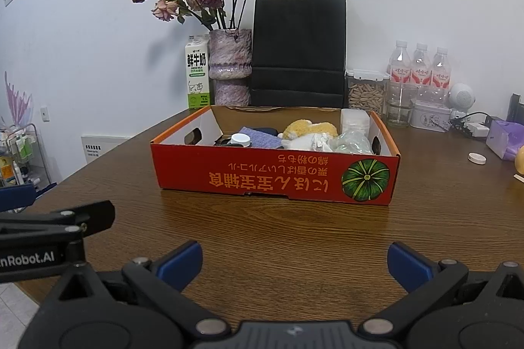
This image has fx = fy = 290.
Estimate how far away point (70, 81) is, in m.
1.04
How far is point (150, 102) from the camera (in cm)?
100.2
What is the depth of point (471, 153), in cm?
53.5
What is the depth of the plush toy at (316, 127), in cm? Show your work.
Real span ≈ 9.1 cm
Endpoints: (284, 130), (335, 126)
Apparent span = √((335 − 284)² + (130 − 126)²) = 51 px
Depth = focal length × real span / apparent span = 290 × 9.1 / 51 = 51.7 cm
